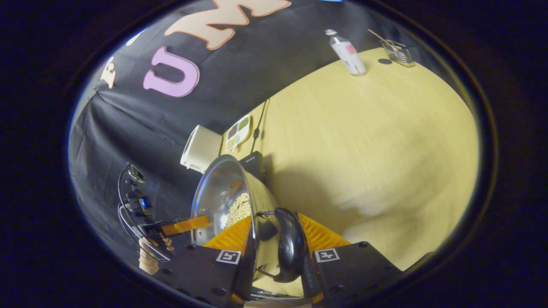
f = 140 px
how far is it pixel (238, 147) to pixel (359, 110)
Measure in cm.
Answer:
About 47.1 centimetres apart.
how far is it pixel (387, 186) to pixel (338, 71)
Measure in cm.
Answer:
About 44.6 centimetres apart.
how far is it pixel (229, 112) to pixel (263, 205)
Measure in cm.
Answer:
About 63.5 centimetres apart.
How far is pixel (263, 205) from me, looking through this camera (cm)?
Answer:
About 13.8 centimetres from the camera.
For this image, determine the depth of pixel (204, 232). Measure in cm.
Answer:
Roughly 24.7 centimetres from the viewpoint.
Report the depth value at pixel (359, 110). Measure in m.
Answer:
It's roughly 0.263 metres from the lens.
